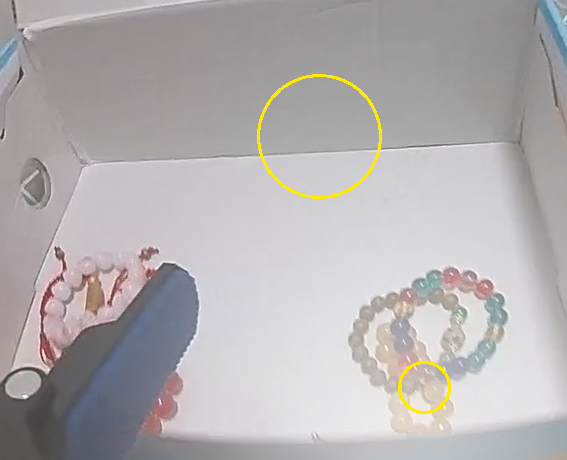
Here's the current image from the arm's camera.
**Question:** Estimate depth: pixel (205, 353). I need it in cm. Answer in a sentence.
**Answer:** From where the picture was taken, pixel (205, 353) is about 29.1 cm away.

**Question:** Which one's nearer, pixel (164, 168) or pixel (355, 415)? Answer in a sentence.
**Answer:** Out of pixel (164, 168) and pixel (355, 415), closest to the camera is pixel (355, 415).

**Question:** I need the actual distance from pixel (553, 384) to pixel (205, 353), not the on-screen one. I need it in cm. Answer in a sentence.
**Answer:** Measured in 3D, the distance from pixel (553, 384) to pixel (205, 353) is 17.9 cm.

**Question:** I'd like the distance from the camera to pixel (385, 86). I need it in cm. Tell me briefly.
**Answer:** Pixel (385, 86) appears at a camera distance of 31.8 cm.

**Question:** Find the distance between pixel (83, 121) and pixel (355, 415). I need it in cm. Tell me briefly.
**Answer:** From pixel (83, 121) to pixel (355, 415) it is 26.9 cm.

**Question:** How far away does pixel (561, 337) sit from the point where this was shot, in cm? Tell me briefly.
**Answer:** By my estimate, pixel (561, 337) is 24.9 cm from the camera.

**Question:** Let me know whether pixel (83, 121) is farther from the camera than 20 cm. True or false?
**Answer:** true

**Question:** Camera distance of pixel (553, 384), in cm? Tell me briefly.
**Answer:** The z-distance from the camera to pixel (553, 384) is 23.6 cm.

